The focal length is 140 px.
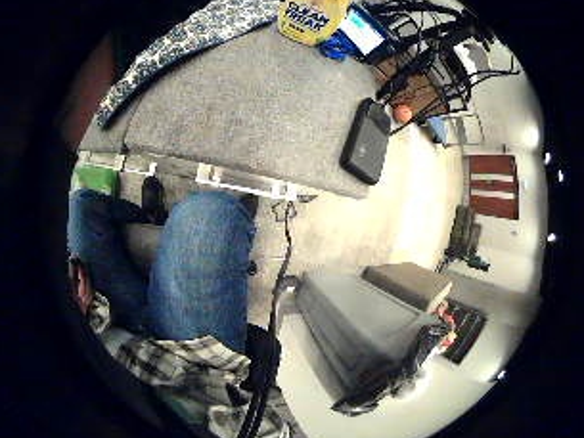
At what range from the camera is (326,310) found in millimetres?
551

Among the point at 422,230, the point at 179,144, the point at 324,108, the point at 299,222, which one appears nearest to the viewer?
the point at 179,144

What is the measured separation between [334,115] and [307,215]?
0.613 metres

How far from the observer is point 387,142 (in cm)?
19.2

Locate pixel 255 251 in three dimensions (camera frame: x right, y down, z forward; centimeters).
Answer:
(-18.5, 16.6, 72.0)

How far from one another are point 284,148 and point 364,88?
0.226 meters

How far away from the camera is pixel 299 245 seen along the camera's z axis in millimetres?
791

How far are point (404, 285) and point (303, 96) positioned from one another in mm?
1006

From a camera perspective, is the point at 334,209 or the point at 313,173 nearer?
the point at 313,173

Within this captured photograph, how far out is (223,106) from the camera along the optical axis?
0.133 m

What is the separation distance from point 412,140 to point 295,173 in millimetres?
1518

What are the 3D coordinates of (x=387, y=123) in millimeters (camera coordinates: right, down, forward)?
(165, -165, 186)

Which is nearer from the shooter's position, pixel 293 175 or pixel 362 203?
pixel 293 175

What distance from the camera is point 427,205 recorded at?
1.129m

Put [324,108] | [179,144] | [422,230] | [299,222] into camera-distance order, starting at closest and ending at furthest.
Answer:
[179,144], [324,108], [299,222], [422,230]

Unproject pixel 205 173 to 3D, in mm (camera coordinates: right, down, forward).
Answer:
(-148, -76, 218)

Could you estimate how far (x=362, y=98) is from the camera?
19.4cm

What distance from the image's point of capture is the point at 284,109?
15.8 centimetres

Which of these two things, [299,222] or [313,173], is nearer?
[313,173]

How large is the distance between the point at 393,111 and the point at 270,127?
3.731ft

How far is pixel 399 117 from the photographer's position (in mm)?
695

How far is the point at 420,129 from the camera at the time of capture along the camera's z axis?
98.6cm

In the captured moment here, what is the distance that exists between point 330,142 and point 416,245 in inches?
62.39
